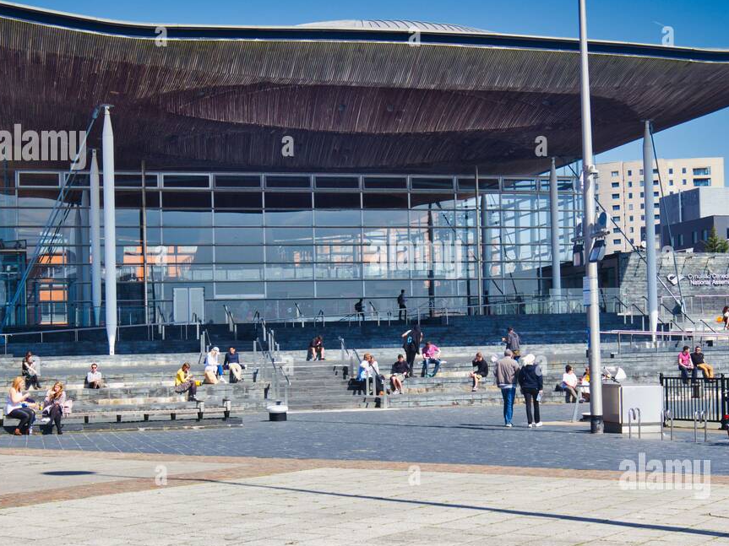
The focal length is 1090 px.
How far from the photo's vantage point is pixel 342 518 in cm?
1043

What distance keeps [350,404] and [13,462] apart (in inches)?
560

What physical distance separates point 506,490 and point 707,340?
30962 millimetres

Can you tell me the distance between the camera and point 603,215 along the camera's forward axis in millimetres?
34507

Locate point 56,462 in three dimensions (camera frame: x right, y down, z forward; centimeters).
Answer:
(-479, 295, 1709)

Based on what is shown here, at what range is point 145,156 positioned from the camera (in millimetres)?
50750

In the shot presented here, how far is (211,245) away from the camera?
52.2m

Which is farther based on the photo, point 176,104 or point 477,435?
point 176,104

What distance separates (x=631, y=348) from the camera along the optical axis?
38.1 m

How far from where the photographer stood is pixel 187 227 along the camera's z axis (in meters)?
52.1

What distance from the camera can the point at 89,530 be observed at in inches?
394

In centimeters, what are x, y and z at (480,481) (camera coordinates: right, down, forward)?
(143, 258, 1333)

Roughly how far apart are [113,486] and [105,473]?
1863 millimetres

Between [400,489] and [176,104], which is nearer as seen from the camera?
[400,489]

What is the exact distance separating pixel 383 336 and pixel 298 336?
3.72 m

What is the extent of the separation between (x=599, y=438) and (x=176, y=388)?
13.5 metres

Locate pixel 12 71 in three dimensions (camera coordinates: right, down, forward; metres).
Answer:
(-12.05, -6.91, 38.02)

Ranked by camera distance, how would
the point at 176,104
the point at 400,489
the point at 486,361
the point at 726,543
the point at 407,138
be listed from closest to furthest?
the point at 726,543, the point at 400,489, the point at 486,361, the point at 176,104, the point at 407,138

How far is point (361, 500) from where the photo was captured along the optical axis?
11.8m

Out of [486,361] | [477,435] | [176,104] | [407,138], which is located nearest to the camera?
[477,435]

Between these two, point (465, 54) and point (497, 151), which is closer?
point (465, 54)

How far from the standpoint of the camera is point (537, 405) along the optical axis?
22024mm

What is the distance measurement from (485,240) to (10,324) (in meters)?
22.9
